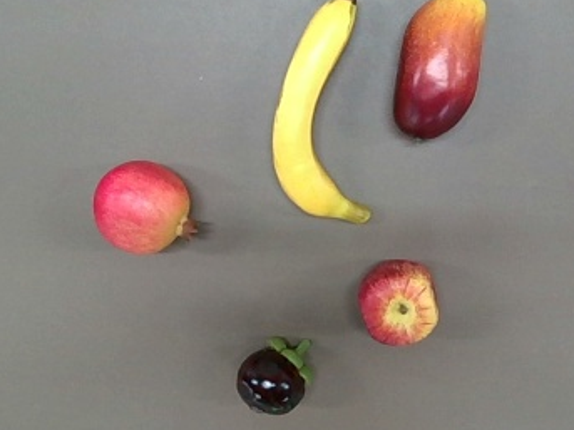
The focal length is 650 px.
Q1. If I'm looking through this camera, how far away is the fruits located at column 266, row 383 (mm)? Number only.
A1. 555

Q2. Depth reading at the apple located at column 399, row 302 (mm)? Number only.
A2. 524

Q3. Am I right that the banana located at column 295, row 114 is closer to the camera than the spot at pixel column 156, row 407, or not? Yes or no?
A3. Yes

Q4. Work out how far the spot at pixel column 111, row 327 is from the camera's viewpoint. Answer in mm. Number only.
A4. 614

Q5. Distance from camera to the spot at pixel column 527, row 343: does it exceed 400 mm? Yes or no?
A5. Yes

